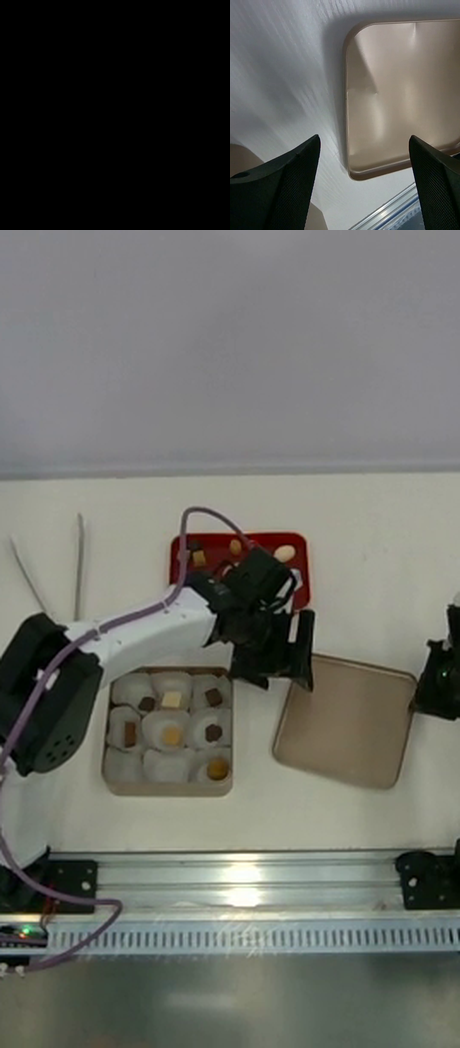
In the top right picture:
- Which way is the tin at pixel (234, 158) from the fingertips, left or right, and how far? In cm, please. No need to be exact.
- Left: 9 cm.
